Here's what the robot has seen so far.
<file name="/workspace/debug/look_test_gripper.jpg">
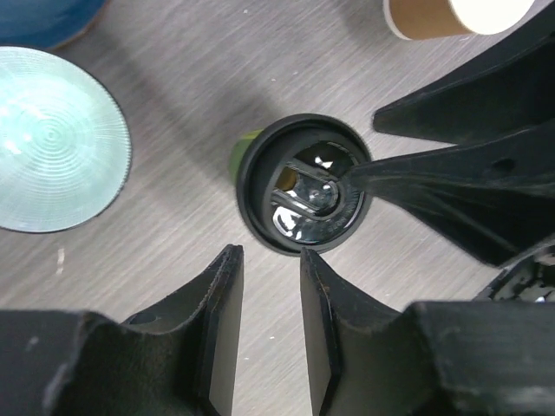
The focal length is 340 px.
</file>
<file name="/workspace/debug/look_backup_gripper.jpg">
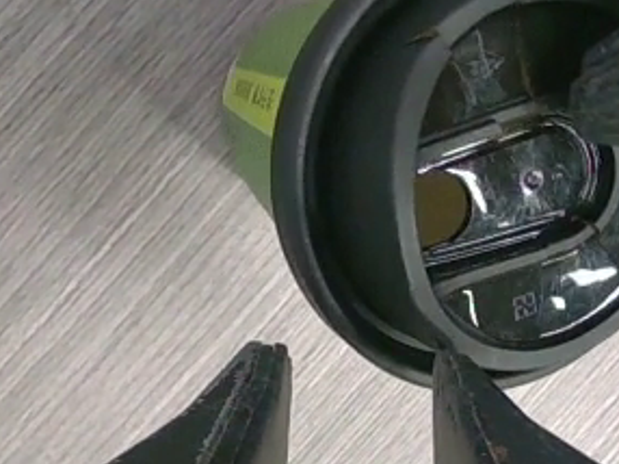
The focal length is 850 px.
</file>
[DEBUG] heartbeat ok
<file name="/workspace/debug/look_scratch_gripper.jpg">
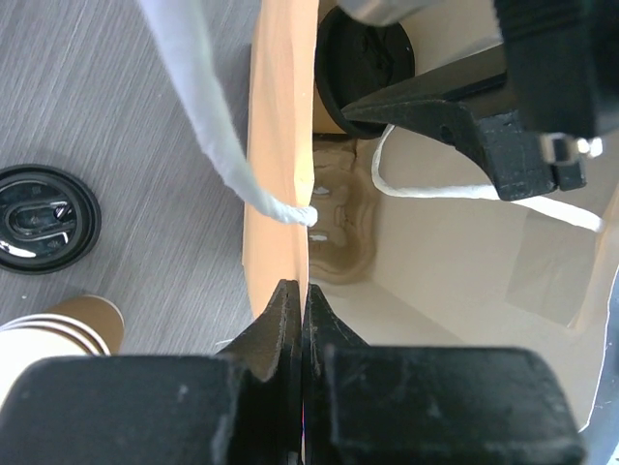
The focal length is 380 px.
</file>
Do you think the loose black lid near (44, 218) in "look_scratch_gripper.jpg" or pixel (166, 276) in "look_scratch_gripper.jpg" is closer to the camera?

The loose black lid near (44, 218) in "look_scratch_gripper.jpg".

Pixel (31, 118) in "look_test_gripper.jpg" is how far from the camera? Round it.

0.24 m.

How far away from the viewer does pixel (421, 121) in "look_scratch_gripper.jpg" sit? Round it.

0.14 m.

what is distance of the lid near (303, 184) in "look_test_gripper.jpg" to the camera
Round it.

0.20 m.

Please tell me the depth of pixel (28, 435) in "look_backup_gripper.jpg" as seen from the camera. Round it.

0.26 m.

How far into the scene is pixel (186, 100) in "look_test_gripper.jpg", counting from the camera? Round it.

0.28 m.

